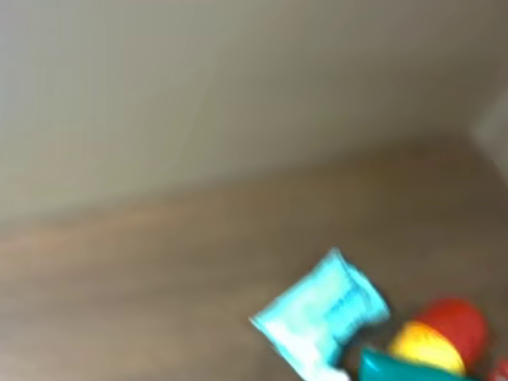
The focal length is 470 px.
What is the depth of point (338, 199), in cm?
57.2
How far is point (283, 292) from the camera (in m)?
0.500
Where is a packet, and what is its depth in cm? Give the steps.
Pixel: (313, 316)
Edge pixels: (295, 284), (345, 342)
Size in pixels = √((345 − 295)² + (342 − 284)²) = 77 px
True size ≈ 7.7 cm
Depth = focal length × true size ÷ size in pixels = 470 × 7.7 ÷ 77 = 47.0 cm
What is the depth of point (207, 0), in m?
0.353
